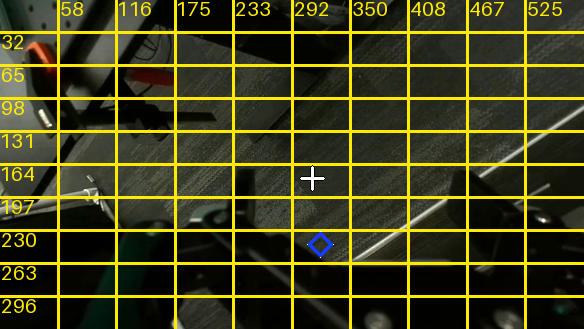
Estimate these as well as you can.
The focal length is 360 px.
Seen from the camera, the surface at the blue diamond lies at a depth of 51.2 inches.
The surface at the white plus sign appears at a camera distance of 50.0 inches.
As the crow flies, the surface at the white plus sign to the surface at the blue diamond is 9.6 inches.
